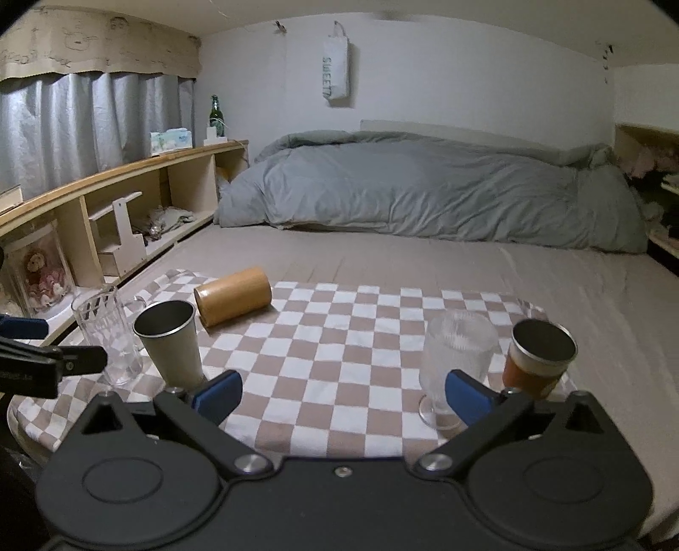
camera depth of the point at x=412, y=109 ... 1.254 m.
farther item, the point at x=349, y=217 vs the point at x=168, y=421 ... The point at x=349, y=217.
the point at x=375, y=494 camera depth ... 0.048 m.
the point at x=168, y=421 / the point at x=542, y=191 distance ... 1.395 m.
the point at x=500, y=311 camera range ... 0.527 m.
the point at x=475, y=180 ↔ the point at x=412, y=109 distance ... 0.470 m.
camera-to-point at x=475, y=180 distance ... 1.129 m.
